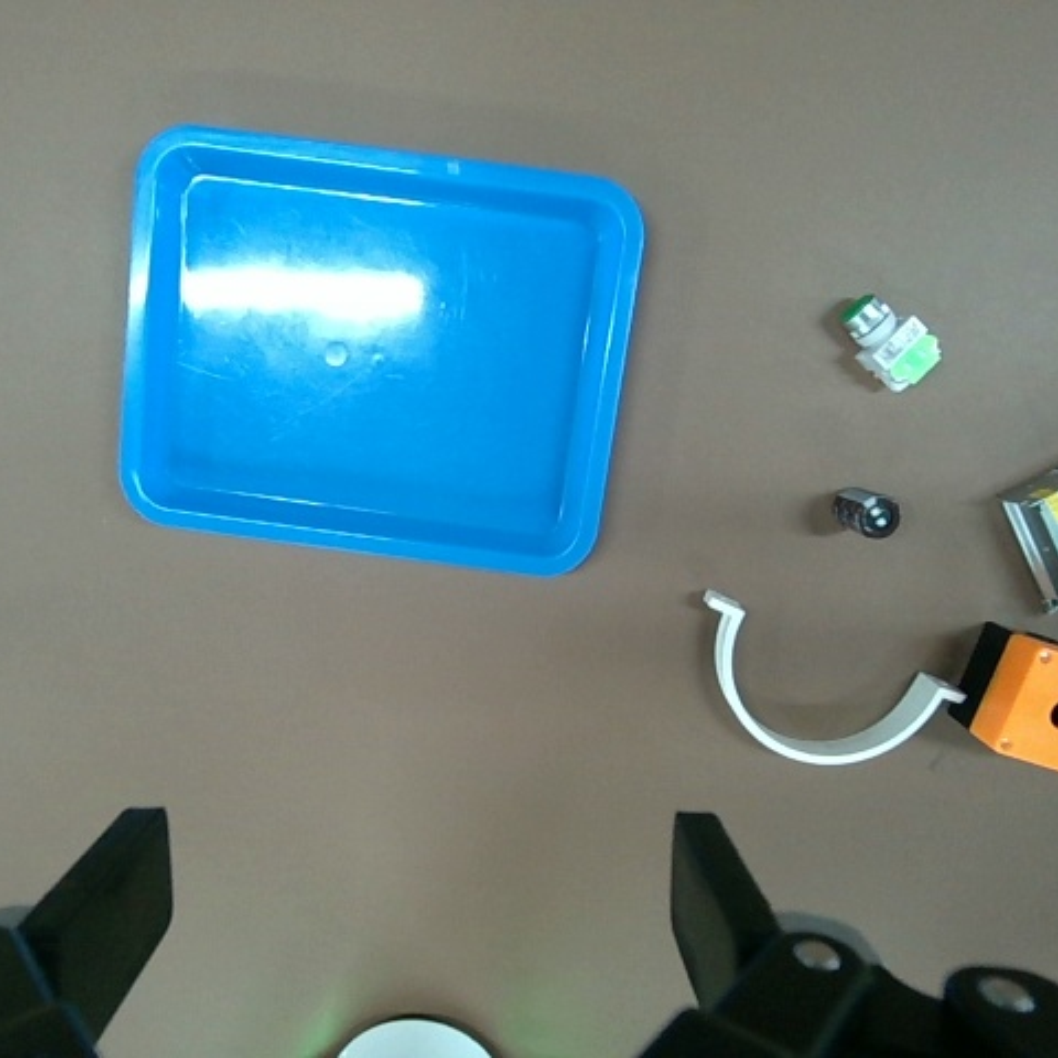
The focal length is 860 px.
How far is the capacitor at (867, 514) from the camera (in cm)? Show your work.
True size ≈ 4.5 cm
Edge pixels: (831, 505), (899, 522)
Size in pixels = √((899 - 831)² + (522 - 505)²) = 70 px
Distance from the camera = focal length × true size / size in pixels = 860 × 4.5 / 70 = 55.3 cm
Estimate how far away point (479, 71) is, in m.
0.557
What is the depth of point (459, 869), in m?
0.664
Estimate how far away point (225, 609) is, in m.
0.630
